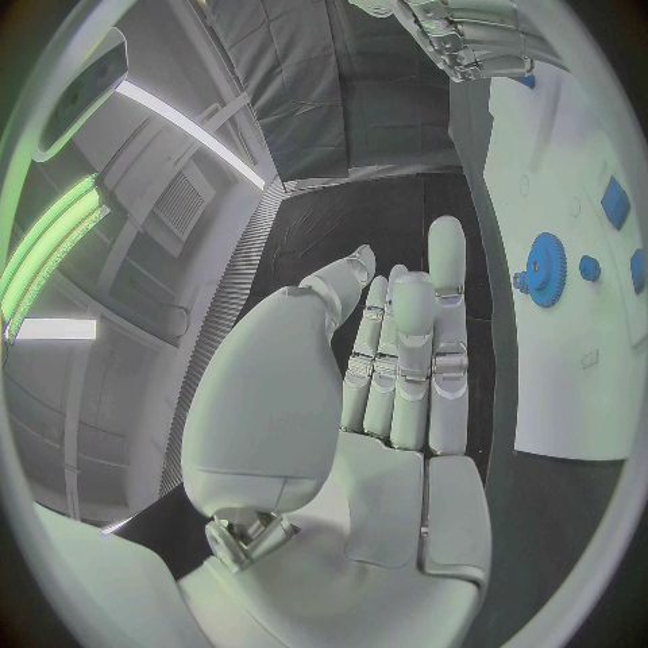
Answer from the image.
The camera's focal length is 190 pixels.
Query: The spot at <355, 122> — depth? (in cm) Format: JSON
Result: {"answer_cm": 82.4}
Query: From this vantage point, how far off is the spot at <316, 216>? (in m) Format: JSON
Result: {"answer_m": 1.143}
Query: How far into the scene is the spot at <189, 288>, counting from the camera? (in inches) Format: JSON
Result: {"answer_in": 58.5}
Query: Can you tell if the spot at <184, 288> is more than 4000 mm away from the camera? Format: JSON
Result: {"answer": false}
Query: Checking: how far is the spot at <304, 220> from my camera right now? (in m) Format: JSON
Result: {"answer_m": 1.190}
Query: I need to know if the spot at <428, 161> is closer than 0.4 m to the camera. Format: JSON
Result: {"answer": false}
